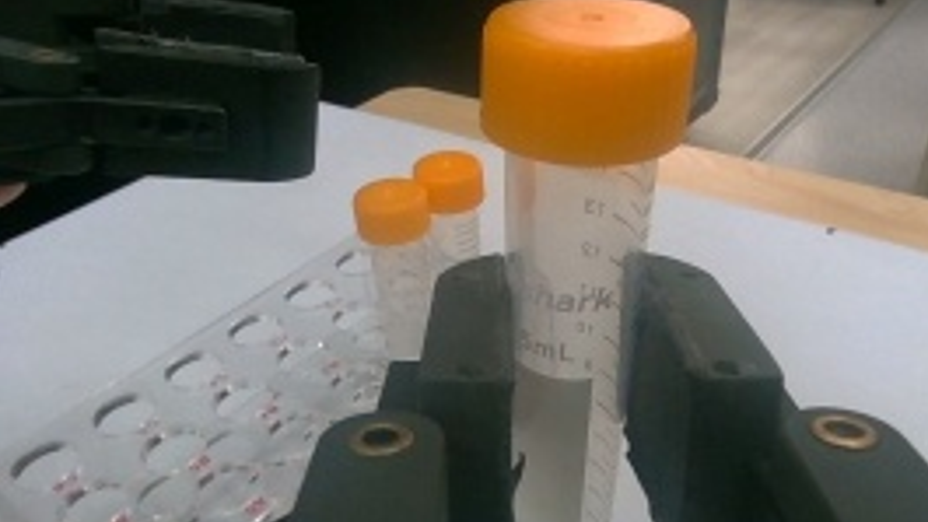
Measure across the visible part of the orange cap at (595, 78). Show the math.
Real size ≈ 1.9 cm
Opposite edges: (481, 78), (691, 78)
Size in the image = 691 - 481 = 210 px
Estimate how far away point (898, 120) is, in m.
2.193
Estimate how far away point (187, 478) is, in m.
0.203
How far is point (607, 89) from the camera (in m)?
0.063
